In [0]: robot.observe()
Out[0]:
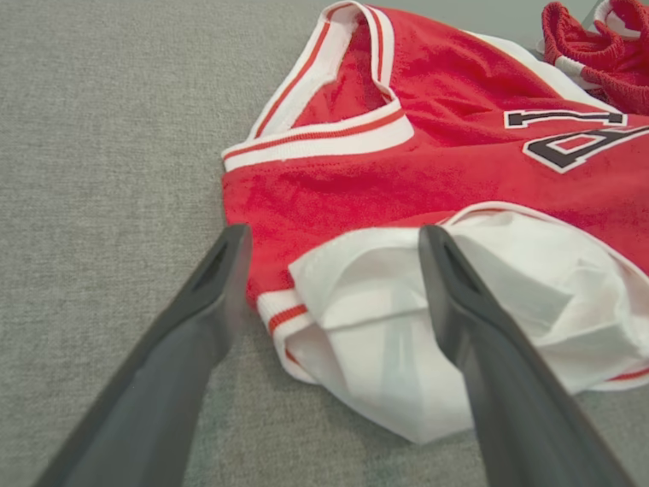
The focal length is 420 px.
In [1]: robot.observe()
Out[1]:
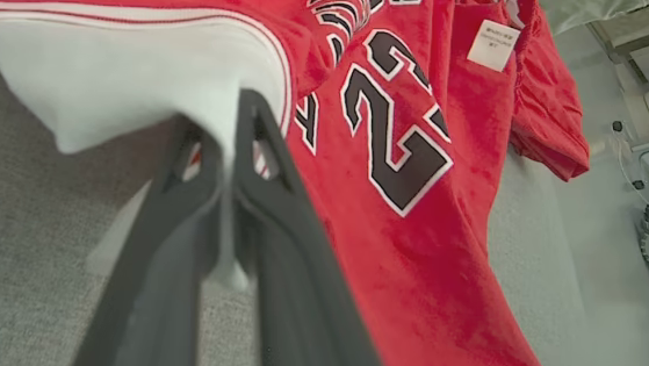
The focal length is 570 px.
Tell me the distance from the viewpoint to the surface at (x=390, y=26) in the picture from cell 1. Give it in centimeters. 33 centimeters or so.
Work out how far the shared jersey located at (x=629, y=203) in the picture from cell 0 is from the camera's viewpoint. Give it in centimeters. Approximately 16 centimeters.
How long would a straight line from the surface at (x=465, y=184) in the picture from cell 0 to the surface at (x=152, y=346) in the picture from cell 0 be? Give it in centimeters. I get 13 centimeters.
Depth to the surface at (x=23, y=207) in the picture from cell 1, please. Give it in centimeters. Close to 16 centimeters.
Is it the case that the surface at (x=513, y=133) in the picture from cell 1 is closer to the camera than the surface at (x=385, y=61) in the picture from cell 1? No
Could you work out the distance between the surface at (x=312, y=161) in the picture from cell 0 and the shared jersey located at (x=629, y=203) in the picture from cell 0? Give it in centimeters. I'd say 12 centimeters.
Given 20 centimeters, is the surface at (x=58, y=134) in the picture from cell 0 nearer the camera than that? Yes
